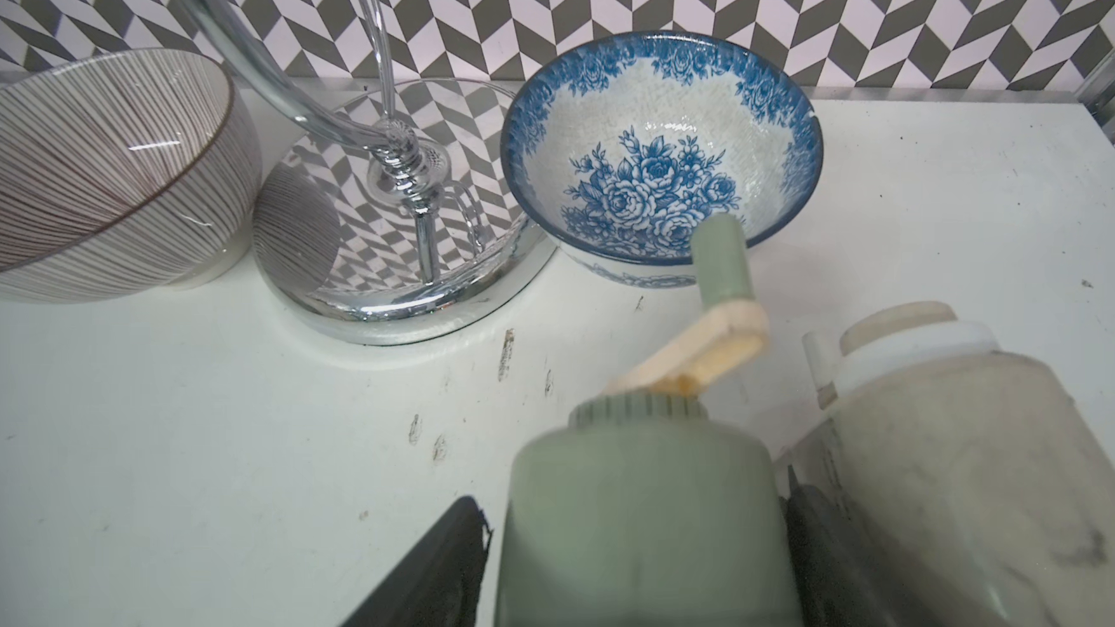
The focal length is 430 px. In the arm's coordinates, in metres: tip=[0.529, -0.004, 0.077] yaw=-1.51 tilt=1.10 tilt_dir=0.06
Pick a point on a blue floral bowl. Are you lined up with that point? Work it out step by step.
Blue floral bowl: at (661, 154)
Going straight down, the gripper lands at: (602, 544)
Offset right in the image ≈ 0.030 m
Offset up in the image ≈ 0.152 m
Image right, in the arm's axes = (cos(yaw), sin(yaw)) = (cos(-1.51), sin(-1.51)) = (0.061, -0.998)
Image up, in the arm's axes = (-sin(yaw), cos(yaw)) = (0.998, 0.061)
Move = offset right × image right + offset up × image up = 0.030 × (0.061, -0.998) + 0.152 × (0.998, 0.061) = (0.154, -0.021) m
Target = tip + move = (0.529, -0.004) + (0.154, -0.021) = (0.683, -0.025) m
Distance to move = √(0.154² + (-0.021)²) = 0.155 m
Lined up (within 0.02 m)? 0.155 ≥ 0.02, so no
